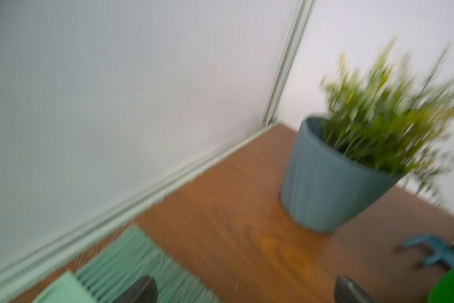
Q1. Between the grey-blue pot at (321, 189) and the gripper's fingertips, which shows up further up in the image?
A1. the grey-blue pot at (321, 189)

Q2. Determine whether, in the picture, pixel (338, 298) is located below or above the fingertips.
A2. below

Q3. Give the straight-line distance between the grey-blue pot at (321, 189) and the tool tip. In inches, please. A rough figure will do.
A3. 6

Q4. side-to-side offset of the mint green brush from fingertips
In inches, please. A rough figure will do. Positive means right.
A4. -3

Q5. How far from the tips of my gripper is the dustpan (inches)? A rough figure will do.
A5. 6

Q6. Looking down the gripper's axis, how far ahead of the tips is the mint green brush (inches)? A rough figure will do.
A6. 2

